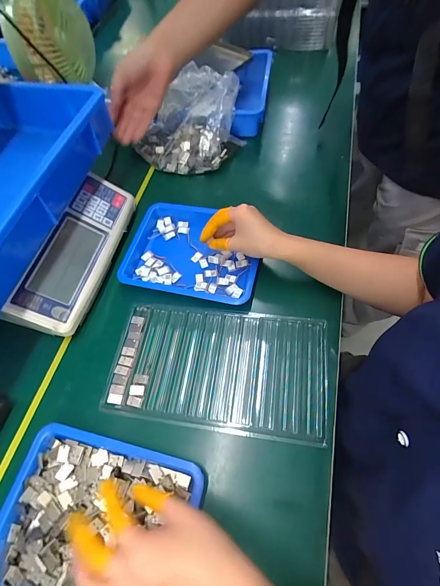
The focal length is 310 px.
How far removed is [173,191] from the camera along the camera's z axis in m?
0.668

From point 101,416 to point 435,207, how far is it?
2.002ft

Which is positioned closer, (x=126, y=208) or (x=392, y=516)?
(x=392, y=516)

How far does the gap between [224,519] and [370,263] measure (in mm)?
360

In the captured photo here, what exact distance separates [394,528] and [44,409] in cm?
42.3

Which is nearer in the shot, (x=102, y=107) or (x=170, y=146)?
(x=102, y=107)

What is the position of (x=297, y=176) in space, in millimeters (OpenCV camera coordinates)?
(177, -268, 698)

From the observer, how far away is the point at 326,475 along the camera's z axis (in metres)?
0.352

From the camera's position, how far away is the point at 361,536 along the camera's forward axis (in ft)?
0.906

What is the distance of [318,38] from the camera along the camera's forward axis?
789mm

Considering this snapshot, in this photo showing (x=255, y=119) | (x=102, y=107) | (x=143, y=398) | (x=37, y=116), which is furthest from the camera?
(x=255, y=119)

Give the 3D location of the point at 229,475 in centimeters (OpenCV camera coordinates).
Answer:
(1.1, 21.8, 36.5)

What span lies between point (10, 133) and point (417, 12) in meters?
0.620

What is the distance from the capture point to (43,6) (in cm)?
64.0

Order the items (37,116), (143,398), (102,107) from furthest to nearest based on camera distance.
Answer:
(37,116)
(102,107)
(143,398)

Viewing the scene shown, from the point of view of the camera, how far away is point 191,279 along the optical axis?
49.5cm

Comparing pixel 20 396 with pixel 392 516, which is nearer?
pixel 392 516

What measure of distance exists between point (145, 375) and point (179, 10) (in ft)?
2.590

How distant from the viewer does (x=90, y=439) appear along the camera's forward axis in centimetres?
37.4

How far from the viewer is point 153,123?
583 millimetres

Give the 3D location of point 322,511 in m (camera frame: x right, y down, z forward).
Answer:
(0.113, 0.241, 0.336)

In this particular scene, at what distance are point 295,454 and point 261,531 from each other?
8.7cm

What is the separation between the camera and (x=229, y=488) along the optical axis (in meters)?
0.358
